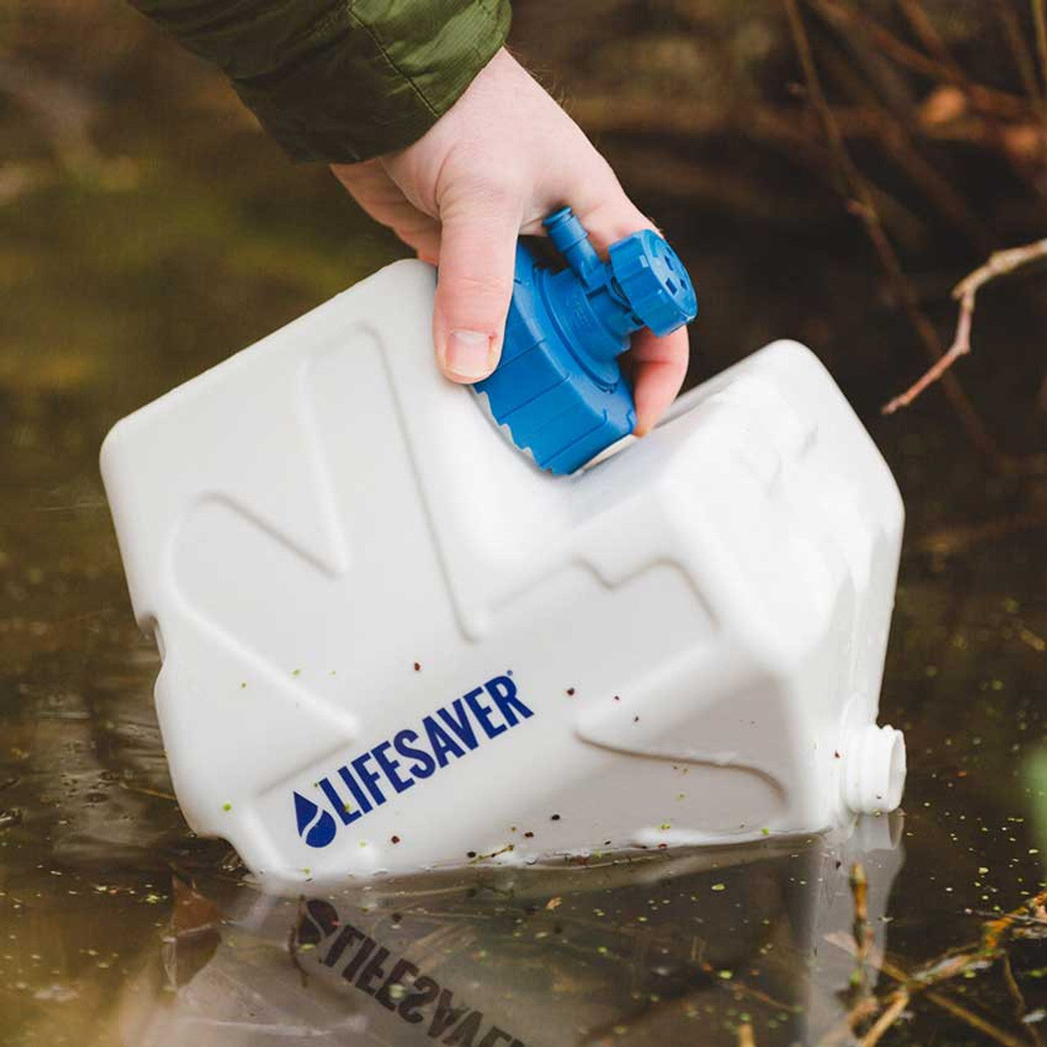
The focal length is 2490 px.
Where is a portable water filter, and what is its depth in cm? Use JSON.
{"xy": [504, 593], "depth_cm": 79.3}
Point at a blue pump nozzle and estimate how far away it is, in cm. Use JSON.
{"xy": [581, 339], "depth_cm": 82.1}
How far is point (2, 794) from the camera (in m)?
0.884
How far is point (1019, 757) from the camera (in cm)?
93.4
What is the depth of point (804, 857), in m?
0.834
